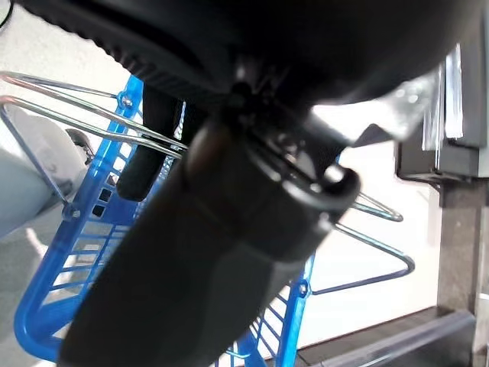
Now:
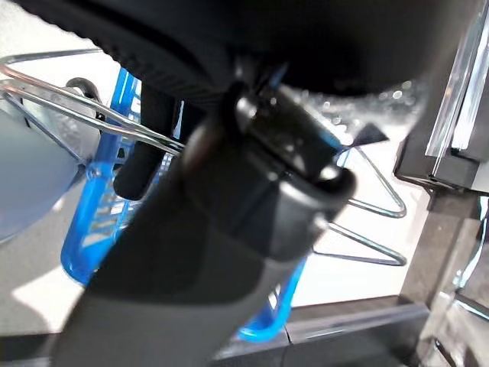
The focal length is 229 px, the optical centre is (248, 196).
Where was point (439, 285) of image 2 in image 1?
[477, 286]
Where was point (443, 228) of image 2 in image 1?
[462, 223]
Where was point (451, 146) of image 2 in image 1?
[446, 137]
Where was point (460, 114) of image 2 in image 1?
[445, 104]
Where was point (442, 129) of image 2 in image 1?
[432, 122]
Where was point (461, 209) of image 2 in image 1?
[475, 200]
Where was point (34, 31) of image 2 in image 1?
[15, 92]
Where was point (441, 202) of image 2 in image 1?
[451, 196]
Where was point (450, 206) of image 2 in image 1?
[462, 199]
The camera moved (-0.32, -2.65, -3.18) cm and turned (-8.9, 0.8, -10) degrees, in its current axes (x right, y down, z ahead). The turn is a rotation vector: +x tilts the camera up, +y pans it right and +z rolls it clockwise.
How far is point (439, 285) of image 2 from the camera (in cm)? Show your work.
Same point in image 1: (477, 286)
Lens distortion: small
Corrected for the turn = (477, 286) rotated by (8.9, -0.8, 10) degrees = (443, 281)
Shift in x = 443 - 439 = 4 px, too small to triangulate
Estimated depth ≈ 96.4 cm
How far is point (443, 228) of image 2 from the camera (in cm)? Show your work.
Same point in image 1: (462, 223)
Lens distortion: small
Corrected for the turn = (462, 223) rotated by (8.9, -0.8, 10) degrees = (448, 223)
Shift in x = 448 - 443 = 5 px, too small to triangulate
Estimated depth ≈ 97.8 cm
